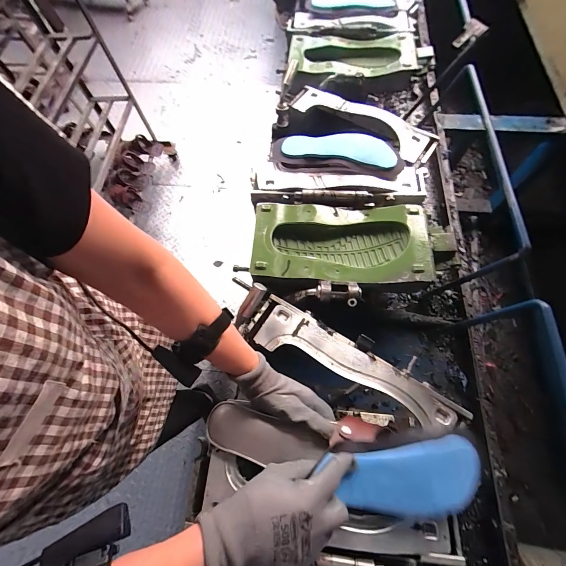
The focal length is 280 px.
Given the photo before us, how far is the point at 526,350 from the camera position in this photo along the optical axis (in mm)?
1234

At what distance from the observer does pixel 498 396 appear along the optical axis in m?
1.178

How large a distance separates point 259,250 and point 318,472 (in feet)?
1.218

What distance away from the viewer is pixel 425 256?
1.718 feet

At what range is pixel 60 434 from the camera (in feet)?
0.839

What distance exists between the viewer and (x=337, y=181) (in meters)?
0.613

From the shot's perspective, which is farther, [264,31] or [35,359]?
[264,31]

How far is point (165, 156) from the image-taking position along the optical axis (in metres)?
1.707

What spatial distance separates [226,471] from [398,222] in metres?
0.528

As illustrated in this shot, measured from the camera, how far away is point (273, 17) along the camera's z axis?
2133mm

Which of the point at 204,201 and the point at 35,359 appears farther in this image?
the point at 204,201

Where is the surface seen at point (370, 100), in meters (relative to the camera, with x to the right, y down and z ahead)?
(0.221, -0.463, 0.719)

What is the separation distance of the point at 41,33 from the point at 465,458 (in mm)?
1975

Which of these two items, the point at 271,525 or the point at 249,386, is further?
the point at 249,386

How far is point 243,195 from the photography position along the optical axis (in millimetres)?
1631

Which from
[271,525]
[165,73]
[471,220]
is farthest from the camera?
[165,73]

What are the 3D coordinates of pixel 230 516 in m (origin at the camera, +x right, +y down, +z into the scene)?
(-0.054, 0.240, 0.292)

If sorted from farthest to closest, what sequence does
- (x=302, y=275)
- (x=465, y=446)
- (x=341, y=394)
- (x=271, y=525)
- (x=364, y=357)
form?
(x=341, y=394) → (x=302, y=275) → (x=364, y=357) → (x=465, y=446) → (x=271, y=525)

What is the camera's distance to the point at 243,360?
39.7 cm

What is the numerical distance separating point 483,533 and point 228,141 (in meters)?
2.000

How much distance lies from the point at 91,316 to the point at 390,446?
1.412 feet

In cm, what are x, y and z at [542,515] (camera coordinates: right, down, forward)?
(92.4, 82.8, 100.9)

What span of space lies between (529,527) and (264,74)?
2.694 m
